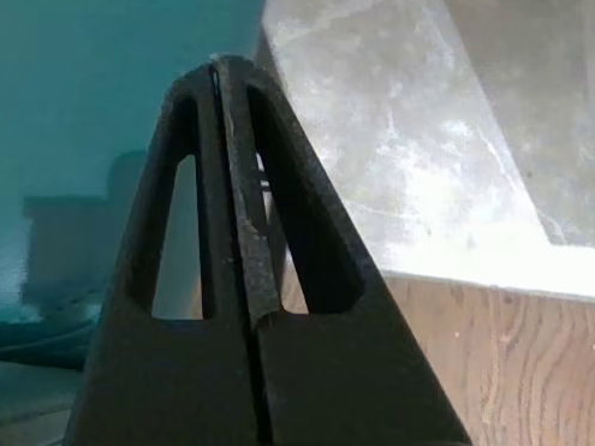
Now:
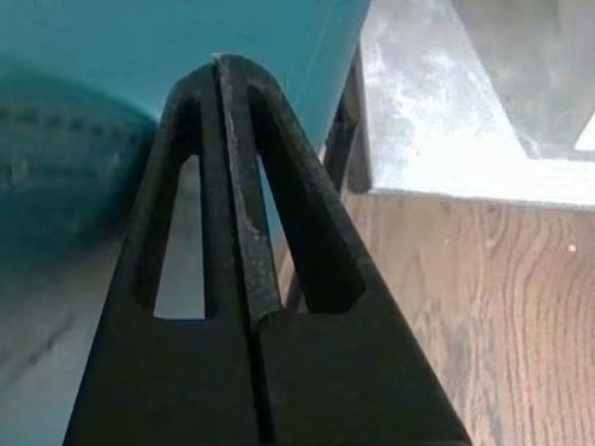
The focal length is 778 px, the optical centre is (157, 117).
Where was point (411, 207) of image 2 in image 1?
[419, 293]
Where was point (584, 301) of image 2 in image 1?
out of view
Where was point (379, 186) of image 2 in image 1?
[386, 268]
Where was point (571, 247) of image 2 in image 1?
out of view
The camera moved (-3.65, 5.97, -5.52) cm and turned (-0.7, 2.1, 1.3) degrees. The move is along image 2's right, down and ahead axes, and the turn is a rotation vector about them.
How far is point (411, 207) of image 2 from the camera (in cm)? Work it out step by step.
Match in image 1: (419, 293)
Lens distortion: small
With the camera's turn undone = (419, 293) rotated by (0.7, -2.1, -1.3) degrees = (391, 275)
Disparity in y = 275 - 207 = 68 px
Pixels from centre = 275 - 117 = 158 px
Depth = (focal length · move down - pixels from centre · move ahead) / disparity = (778 · 5.97 - 158 · (-5.52)) / 68 = (4644.66 - (-872.16)) / 68 = 5516.82 / 68 = 81.1 cm
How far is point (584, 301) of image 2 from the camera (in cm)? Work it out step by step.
Match in image 1: out of view, so can't triangulate
Depth by eye ≈ 73.7 cm
